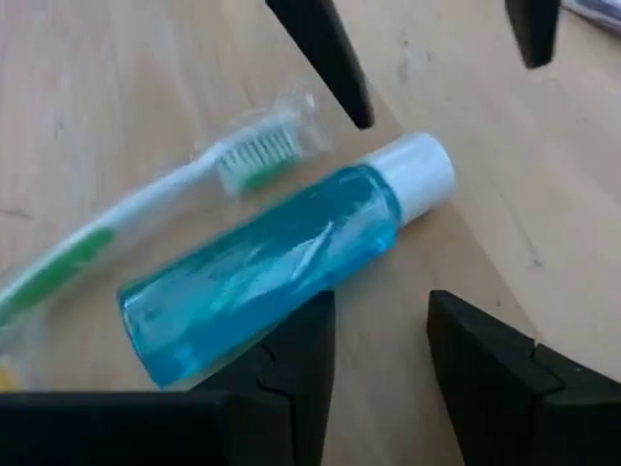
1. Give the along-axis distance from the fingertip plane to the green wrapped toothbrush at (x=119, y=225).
Roughly 2.3cm ahead of the tips.
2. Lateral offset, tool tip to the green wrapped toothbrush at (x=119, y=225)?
I'd say 7.8cm left.
